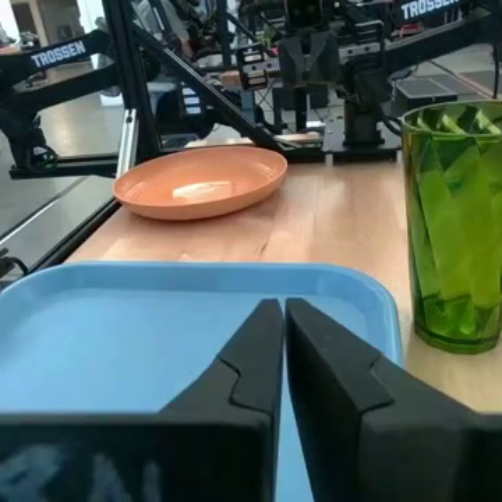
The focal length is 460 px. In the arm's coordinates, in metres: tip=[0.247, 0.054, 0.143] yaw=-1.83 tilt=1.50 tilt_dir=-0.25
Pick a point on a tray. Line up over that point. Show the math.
Tray: at (92, 326)
Where the gripper would land: below the picture
Offset right in the picture ≈ -0.160 m
Offset up in the picture ≈ 0.240 m
Picture right, in the arm's axes = (cos(yaw), sin(yaw)) = (cos(-1.83), sin(-1.83)) = (-0.256, -0.967)
Picture up, in the arm's axes = (-sin(yaw), cos(yaw)) = (0.967, -0.256)
Move = offset right · picture right + offset up · picture up = -0.160 · (-0.256, -0.967) + 0.240 · (0.967, -0.256) = (0.273, 0.093) m
Target = tip + move = (0.247, 0.054) + (0.273, 0.093) = (0.520, 0.147) m
Distance to move = √(0.273² + 0.093²) = 0.288 m
Lined up before moving (within 0.02 m)? 0.288 ≥ 0.02, so no
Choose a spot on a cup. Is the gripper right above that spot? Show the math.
Cup: at (483, 145)
Where the gripper would land: below the picture
Offset right in the picture ≈ 0.122 m
Offset up in the picture ≈ 0.159 m
Picture right, in the arm's axes = (cos(yaw), sin(yaw)) = (cos(-1.83), sin(-1.83)) = (-0.256, -0.967)
Picture up, in the arm's axes = (-sin(yaw), cos(yaw)) = (0.967, -0.256)
Move = offset right · picture right + offset up · picture up = 0.122 · (-0.256, -0.967) + 0.159 · (0.967, -0.256) = (0.123, -0.159) m
Target = tip + move = (0.247, 0.054) + (0.123, -0.159) = (0.370, -0.105) m
Distance to move = √(0.123² + (-0.159)²) = 0.201 m
Lined up (within 0.02 m)? 0.201 ≥ 0.02, so no
